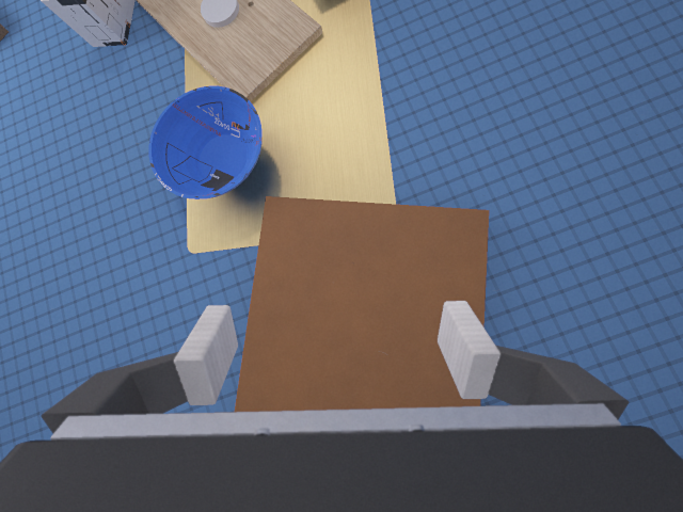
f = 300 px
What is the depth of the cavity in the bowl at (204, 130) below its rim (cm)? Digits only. 3.6
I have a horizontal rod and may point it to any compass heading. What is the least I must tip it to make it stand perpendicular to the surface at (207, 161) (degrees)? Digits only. 90
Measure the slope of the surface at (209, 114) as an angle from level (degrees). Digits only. 49
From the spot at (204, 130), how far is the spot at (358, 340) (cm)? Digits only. 27.5
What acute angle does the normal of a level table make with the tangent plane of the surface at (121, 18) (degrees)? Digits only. 0
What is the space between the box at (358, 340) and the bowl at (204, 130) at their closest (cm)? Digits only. 2.4
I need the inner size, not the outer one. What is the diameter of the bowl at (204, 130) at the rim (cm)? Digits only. 11.2
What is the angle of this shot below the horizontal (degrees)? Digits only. 79
